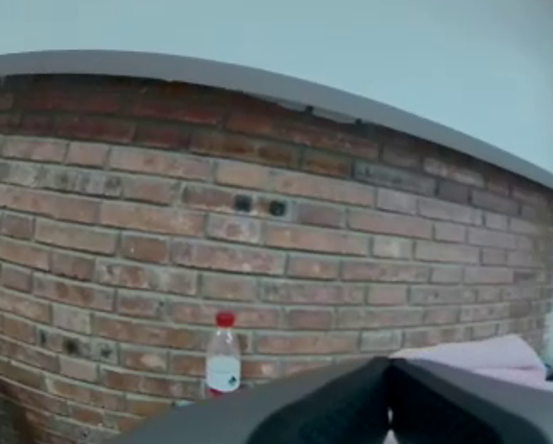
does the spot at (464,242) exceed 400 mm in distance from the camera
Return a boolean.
True
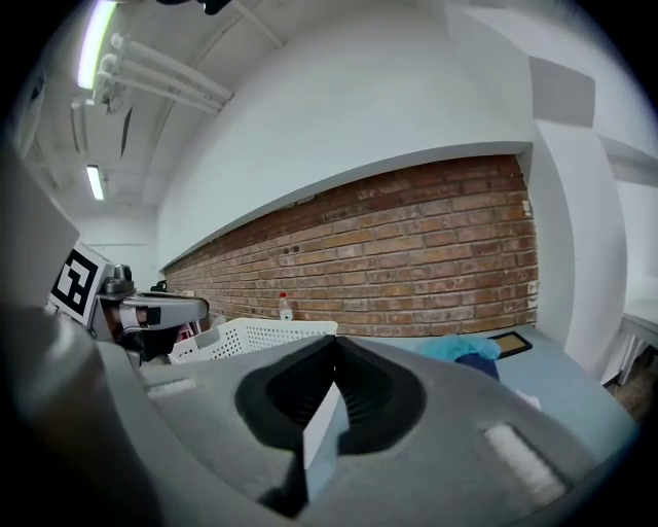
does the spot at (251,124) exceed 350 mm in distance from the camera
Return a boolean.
True
